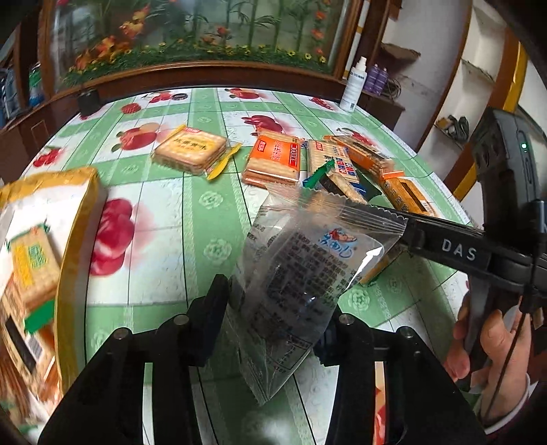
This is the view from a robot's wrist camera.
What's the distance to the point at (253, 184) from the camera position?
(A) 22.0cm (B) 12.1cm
A
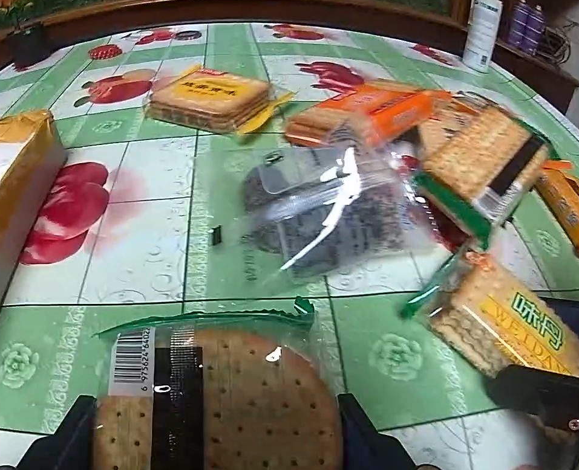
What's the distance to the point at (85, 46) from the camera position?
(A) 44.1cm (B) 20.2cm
A
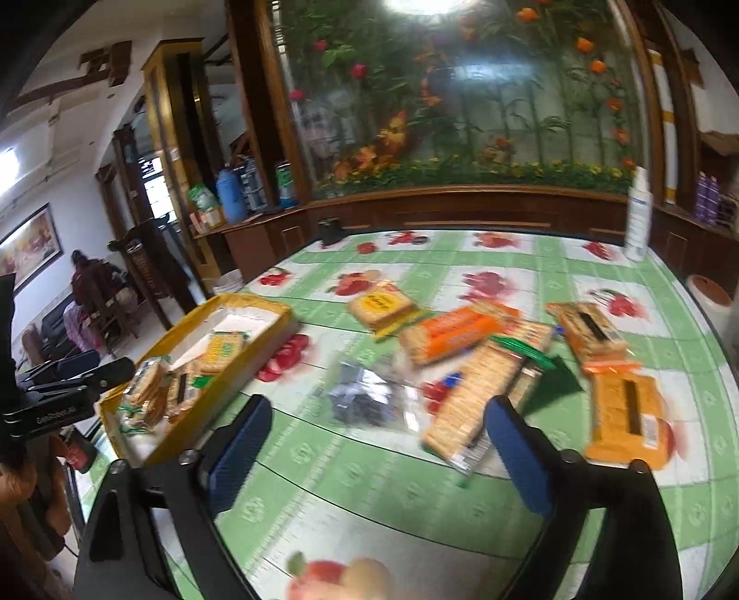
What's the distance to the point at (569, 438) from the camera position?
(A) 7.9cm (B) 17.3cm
B
